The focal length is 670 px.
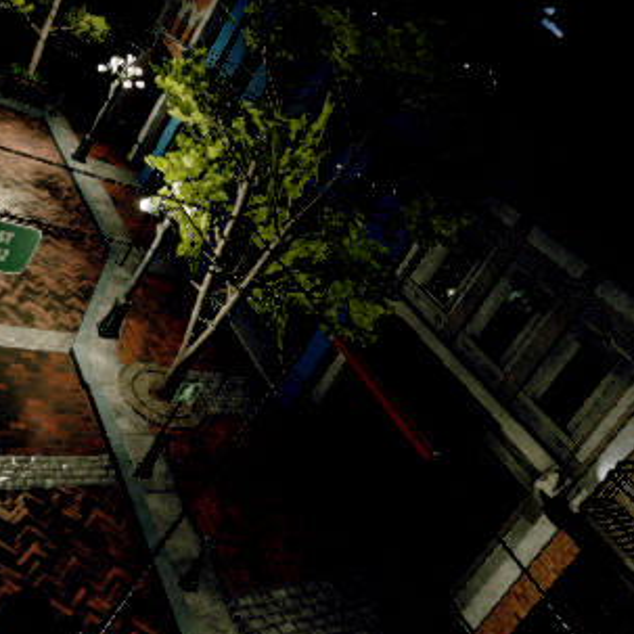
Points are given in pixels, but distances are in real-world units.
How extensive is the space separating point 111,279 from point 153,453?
5.89m

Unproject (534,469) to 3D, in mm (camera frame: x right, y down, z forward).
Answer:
(3507, 2363, 11083)

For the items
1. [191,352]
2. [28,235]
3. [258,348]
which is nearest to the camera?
[28,235]

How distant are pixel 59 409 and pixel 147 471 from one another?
74.6 inches

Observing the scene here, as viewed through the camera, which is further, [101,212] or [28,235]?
[101,212]

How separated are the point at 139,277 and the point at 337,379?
466 cm

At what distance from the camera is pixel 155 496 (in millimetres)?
11251

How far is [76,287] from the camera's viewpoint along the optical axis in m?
15.0

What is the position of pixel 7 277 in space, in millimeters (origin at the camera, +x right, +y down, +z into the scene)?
(-6273, -908, 13977)

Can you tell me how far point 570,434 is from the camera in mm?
11060

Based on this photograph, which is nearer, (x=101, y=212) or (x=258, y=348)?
(x=258, y=348)

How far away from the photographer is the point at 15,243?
222 inches

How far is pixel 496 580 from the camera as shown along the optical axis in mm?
11279

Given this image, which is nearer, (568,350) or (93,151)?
(568,350)

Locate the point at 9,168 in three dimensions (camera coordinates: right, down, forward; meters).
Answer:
(-8.18, -4.05, 17.85)

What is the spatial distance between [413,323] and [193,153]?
534 cm

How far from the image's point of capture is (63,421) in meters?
11.7

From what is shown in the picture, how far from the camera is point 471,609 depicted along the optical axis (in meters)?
11.5

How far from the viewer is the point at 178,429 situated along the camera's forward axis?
42.1ft

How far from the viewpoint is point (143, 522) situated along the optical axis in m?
10.7

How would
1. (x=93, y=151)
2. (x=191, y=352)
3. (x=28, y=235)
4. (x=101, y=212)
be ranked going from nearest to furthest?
(x=28, y=235)
(x=191, y=352)
(x=101, y=212)
(x=93, y=151)

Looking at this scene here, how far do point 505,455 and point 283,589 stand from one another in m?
4.14

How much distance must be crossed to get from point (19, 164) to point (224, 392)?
30.4 feet
